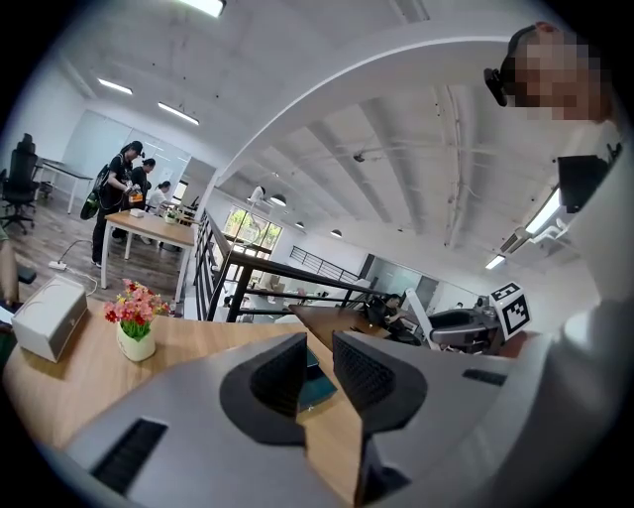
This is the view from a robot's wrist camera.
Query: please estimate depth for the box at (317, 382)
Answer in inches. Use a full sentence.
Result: The z-distance from the camera to the box at (317, 382) is 17.9 inches.
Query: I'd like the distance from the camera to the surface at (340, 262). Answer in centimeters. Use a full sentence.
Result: Looking through the camera, the surface at (340, 262) is about 665.5 centimeters away.
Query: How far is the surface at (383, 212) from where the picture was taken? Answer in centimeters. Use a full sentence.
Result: The distance between the lens and the surface at (383, 212) is 520.7 centimeters.
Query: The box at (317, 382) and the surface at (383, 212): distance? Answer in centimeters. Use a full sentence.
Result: The vector from the box at (317, 382) to the surface at (383, 212) has a length of 573.6 centimeters.
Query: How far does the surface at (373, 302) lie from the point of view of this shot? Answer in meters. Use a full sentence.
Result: The camera sees the surface at (373, 302) at a depth of 1.756 meters.
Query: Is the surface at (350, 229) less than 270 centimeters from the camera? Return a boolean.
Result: False
